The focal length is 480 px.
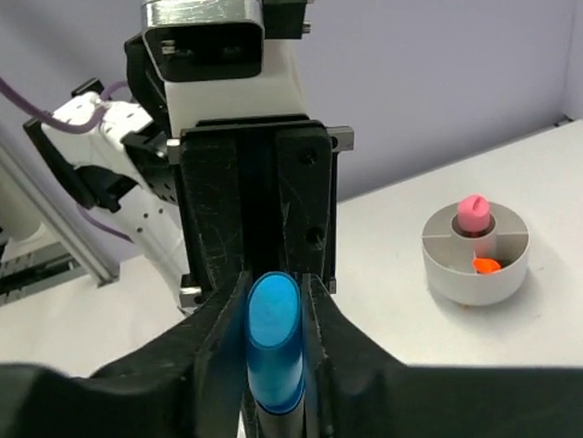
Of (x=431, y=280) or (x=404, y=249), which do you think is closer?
(x=431, y=280)

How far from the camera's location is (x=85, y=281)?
1001 mm

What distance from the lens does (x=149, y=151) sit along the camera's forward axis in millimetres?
331

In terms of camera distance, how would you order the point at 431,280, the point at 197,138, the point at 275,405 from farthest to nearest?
the point at 431,280 → the point at 197,138 → the point at 275,405

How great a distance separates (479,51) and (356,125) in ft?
0.842

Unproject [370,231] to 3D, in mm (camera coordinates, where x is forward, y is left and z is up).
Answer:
(876, -146, -23)

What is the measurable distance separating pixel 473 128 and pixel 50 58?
0.778 meters

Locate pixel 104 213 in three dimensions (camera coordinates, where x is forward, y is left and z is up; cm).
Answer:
(55.0, 21.7, 0.6)

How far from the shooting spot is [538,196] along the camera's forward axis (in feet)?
2.696

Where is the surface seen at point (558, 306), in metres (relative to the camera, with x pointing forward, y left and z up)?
(0.669, -0.380, -0.125)

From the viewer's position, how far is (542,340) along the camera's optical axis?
0.641 meters

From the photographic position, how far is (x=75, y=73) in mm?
734

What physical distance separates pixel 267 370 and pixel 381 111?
2.693 feet

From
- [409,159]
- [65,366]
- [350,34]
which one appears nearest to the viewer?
[350,34]

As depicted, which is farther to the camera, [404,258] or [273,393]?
[404,258]

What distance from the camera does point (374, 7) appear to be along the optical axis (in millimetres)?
768

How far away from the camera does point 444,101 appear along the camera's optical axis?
907 millimetres

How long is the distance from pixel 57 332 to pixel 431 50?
875 mm

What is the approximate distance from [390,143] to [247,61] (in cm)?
79.3

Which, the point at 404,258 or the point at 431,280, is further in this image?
the point at 404,258

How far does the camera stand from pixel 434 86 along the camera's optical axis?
88.3 cm

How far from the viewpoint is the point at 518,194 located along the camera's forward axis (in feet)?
2.754

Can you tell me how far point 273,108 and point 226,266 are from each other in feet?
0.224
